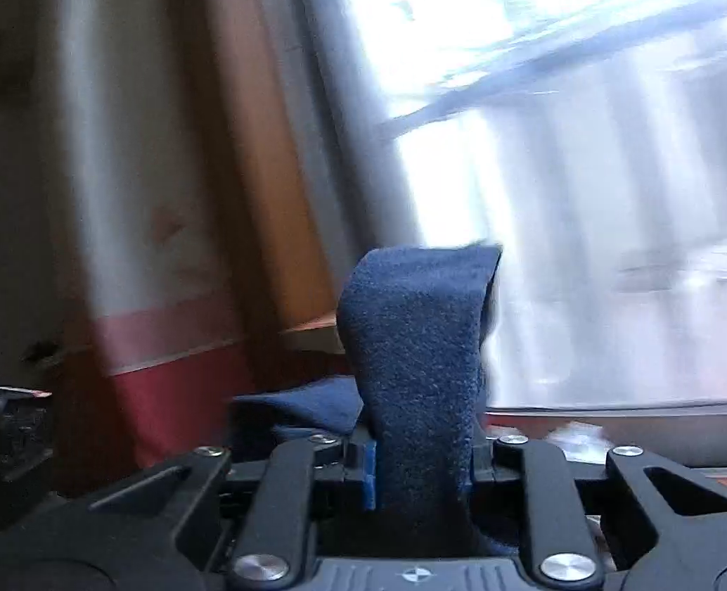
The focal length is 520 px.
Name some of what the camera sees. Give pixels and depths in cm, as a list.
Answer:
- curtain (143,179): 57.2 cm

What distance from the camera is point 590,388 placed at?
0.564 m

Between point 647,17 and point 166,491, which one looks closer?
point 166,491

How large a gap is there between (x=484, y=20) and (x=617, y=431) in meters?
0.474

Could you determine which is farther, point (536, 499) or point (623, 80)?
point (623, 80)

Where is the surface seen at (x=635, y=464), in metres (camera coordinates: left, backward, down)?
(-0.047, -0.080, 0.030)

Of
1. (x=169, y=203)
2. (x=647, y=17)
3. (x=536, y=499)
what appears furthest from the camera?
(x=169, y=203)

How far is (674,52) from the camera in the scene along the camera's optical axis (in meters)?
0.405

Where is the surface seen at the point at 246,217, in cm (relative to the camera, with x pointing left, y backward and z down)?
(13.6, -59.4, -9.0)

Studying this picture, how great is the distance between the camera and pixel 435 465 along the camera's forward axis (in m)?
0.107

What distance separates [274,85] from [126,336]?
0.353m

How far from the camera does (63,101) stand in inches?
20.62

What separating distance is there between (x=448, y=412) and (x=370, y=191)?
1.851 feet

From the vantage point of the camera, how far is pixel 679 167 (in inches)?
17.19

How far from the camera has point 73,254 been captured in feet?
1.811

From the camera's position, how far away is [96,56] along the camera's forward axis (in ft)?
1.767

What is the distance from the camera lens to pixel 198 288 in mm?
608
